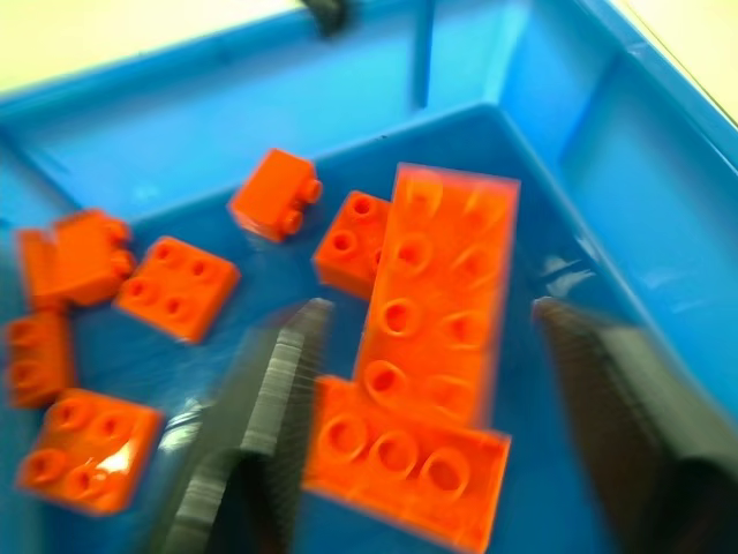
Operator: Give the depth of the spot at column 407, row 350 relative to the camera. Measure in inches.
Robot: About 4.6 in
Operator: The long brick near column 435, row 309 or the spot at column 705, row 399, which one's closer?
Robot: The spot at column 705, row 399
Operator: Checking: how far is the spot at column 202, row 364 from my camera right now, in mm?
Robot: About 163 mm
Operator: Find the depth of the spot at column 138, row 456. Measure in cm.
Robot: About 14.4 cm
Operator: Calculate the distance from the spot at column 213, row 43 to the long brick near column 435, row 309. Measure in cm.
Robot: About 11.0 cm
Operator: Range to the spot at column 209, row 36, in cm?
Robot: About 14.3 cm
